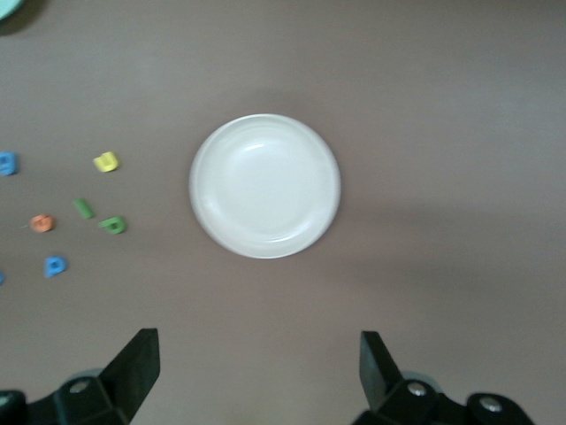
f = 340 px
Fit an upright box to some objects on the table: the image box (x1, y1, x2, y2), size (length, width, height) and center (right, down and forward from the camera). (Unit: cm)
white plate: [189, 114, 340, 259], [19.9, 19.5, 2.3], [-2.4, -3.3, 48.1] cm

